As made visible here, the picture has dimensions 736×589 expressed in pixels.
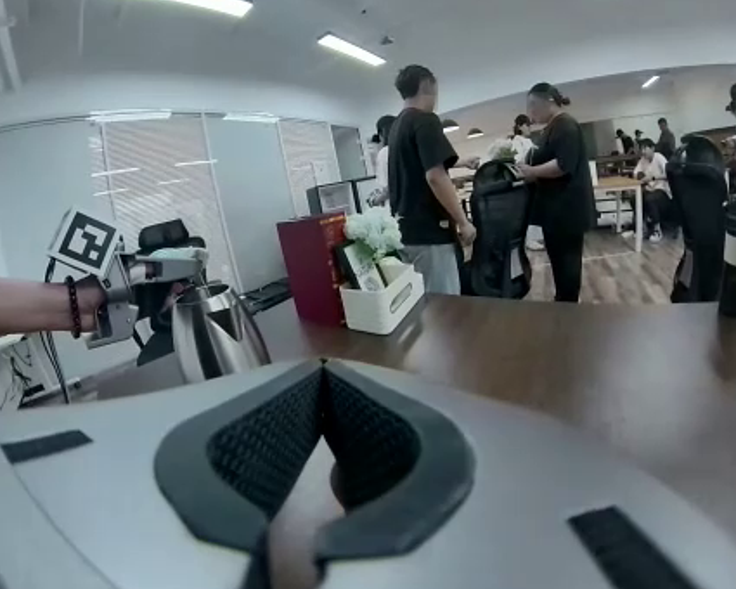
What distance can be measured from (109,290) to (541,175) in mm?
1633

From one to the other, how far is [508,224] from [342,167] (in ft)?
11.960

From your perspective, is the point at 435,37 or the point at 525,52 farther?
the point at 435,37

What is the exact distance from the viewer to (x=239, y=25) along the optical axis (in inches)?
71.65

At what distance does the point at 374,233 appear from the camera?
0.588 meters

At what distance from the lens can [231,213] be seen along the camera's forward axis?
264.4 centimetres

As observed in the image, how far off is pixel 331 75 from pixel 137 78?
3262 mm

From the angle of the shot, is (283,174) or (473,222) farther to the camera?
(283,174)

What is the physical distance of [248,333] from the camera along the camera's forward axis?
386 millimetres

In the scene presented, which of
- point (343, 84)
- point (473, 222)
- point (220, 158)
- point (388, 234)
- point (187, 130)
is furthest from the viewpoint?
point (343, 84)

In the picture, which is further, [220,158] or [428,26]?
[428,26]

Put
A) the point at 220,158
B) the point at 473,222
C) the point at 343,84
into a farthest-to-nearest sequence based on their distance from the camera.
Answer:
the point at 343,84, the point at 220,158, the point at 473,222

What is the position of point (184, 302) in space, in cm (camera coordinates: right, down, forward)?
(-27.2, 2.3, 34.1)

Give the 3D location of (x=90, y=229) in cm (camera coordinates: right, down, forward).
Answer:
(-29.6, -5.3, 18.4)

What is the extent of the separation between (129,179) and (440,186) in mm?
2707

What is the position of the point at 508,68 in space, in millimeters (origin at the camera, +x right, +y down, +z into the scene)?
(2286, -3206, 2845)

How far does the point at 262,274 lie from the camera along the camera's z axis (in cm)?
310.1

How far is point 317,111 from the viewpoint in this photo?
3491 millimetres

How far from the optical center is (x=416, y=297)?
2.341 feet

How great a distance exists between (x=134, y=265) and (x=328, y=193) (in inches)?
99.22

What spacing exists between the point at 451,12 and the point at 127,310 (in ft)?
17.084

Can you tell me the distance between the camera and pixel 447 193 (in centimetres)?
104.8

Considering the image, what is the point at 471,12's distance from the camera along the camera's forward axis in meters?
2.524
